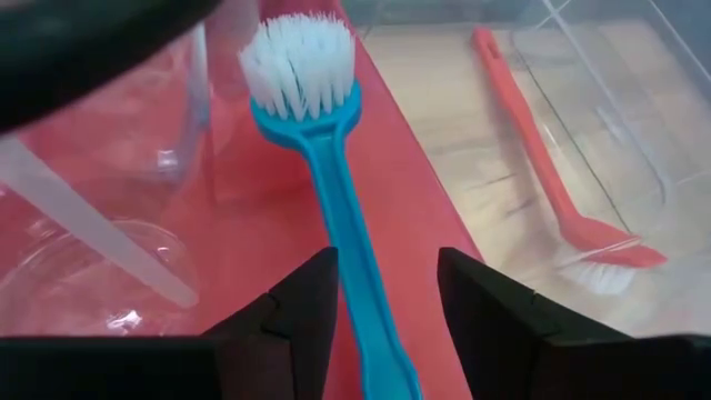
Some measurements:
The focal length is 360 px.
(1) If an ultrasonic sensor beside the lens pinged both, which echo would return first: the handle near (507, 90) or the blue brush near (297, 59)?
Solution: The blue brush.
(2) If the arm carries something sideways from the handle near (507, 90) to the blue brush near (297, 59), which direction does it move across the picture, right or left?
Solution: Left.
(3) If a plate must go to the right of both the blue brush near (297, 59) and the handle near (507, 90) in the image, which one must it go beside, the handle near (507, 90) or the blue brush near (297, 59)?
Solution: The handle.
